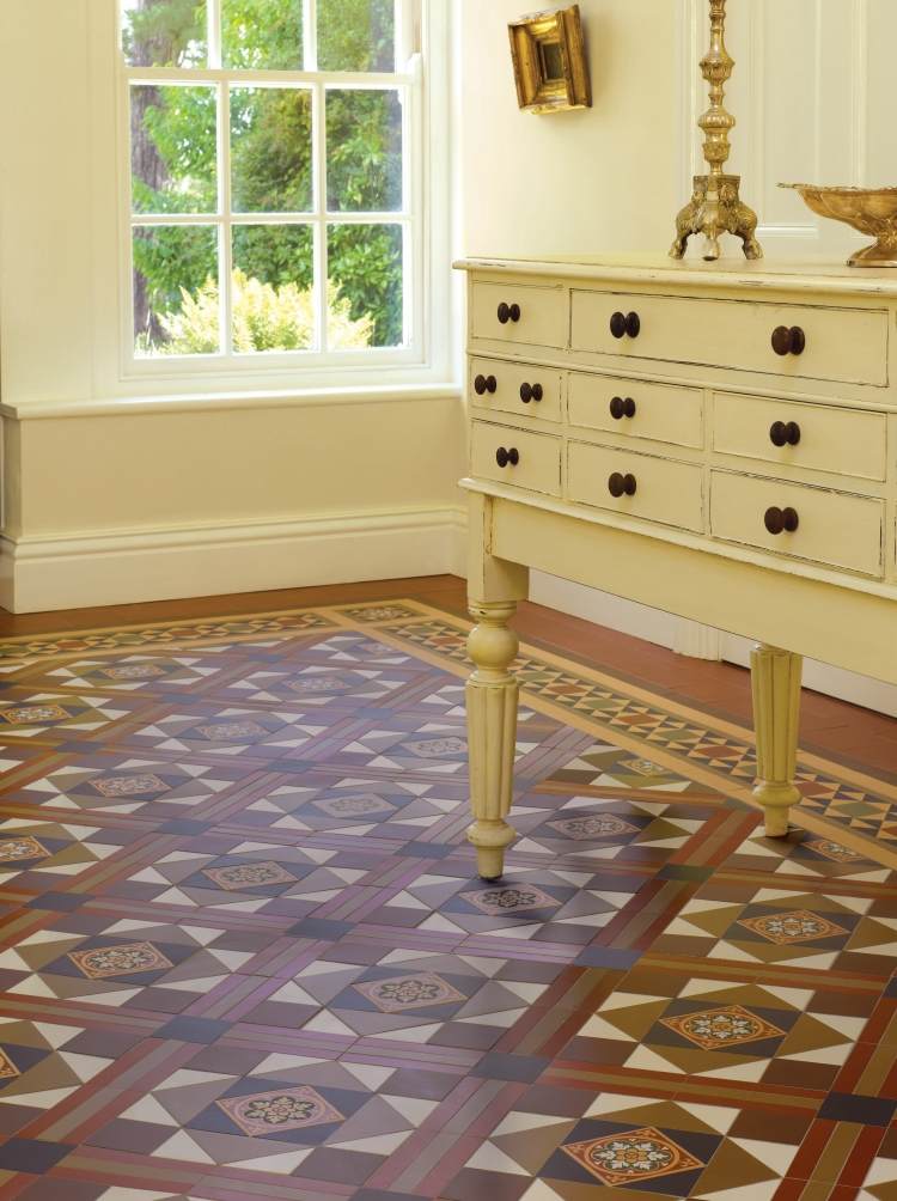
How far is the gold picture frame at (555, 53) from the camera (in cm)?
550.0
